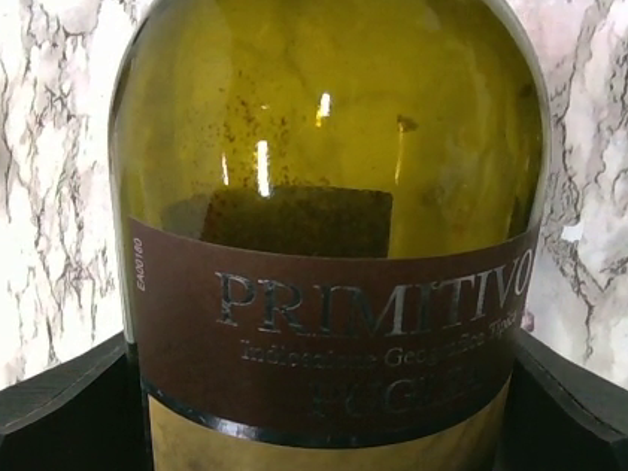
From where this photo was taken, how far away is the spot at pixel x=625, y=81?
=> 199 millimetres.
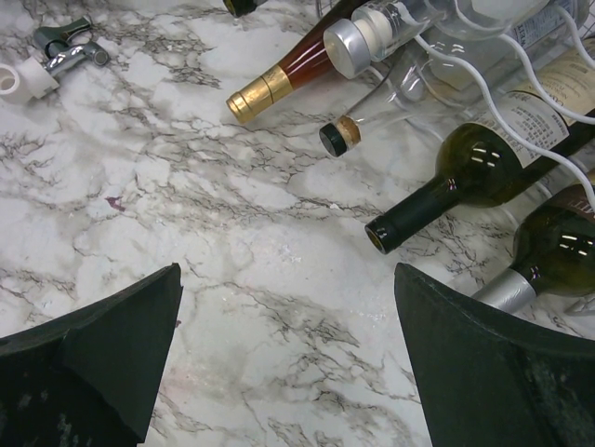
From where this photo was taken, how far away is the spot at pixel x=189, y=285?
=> 353 millimetres.
